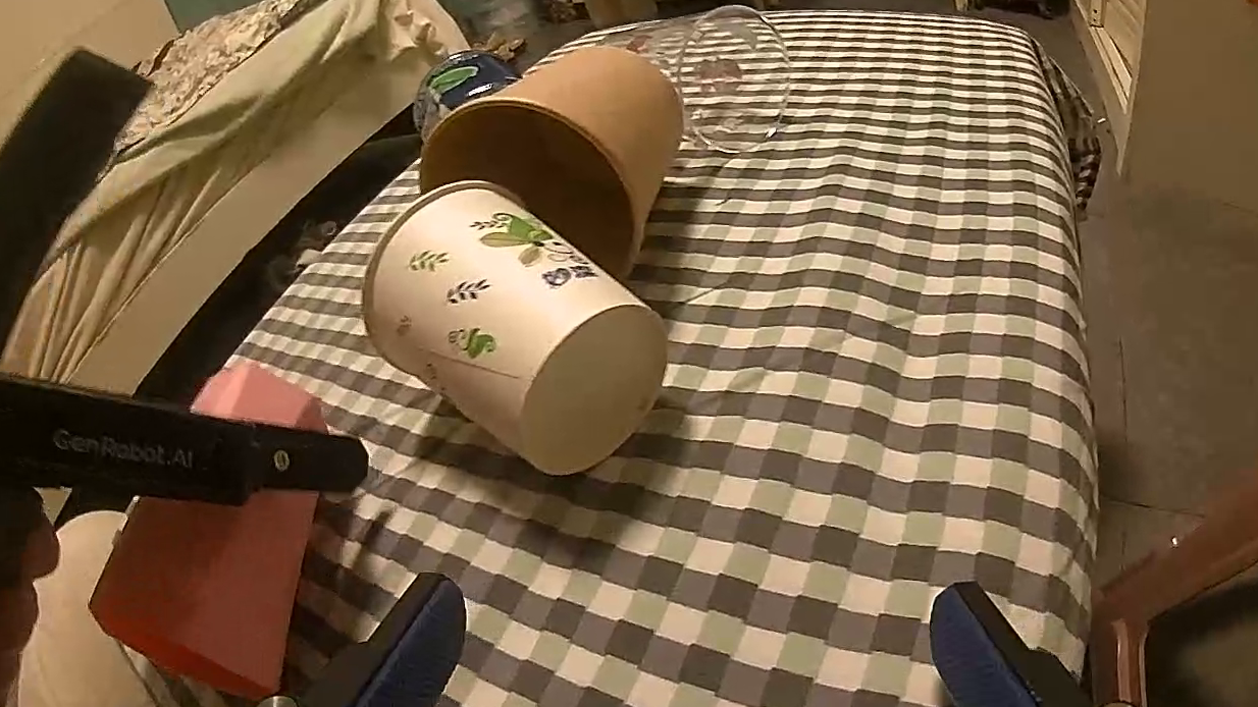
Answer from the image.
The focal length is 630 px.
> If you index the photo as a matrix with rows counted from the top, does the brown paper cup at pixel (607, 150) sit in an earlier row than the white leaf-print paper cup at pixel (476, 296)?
Yes.
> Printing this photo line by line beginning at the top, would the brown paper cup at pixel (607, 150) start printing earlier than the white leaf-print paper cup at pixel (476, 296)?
Yes.
